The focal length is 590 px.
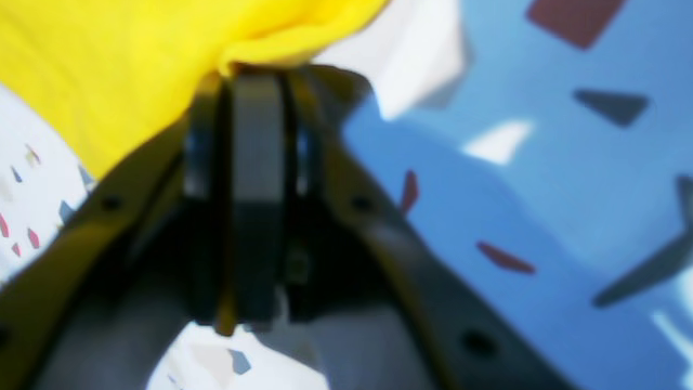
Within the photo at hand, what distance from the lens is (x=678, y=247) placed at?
0.316 feet

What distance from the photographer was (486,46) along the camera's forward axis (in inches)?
3.84

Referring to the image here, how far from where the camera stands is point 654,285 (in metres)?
0.101

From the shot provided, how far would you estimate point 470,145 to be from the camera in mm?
106

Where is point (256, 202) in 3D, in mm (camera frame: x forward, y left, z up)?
(87, 14, -1)

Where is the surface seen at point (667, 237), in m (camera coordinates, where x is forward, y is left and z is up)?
(0.097, -0.047, -0.006)

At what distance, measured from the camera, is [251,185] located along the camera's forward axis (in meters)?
0.088

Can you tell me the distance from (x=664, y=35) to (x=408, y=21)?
0.119 feet

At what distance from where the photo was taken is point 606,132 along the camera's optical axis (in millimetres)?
94

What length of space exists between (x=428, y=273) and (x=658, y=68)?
4.4cm

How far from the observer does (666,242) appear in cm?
9.7

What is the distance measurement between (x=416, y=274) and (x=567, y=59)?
0.043 meters

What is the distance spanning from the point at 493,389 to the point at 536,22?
0.056 meters

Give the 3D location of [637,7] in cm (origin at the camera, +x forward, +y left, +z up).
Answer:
(8.5, -3.9, 2.6)

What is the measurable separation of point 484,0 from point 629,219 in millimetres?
40

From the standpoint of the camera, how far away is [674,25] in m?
0.084

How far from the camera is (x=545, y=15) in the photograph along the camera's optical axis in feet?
0.299
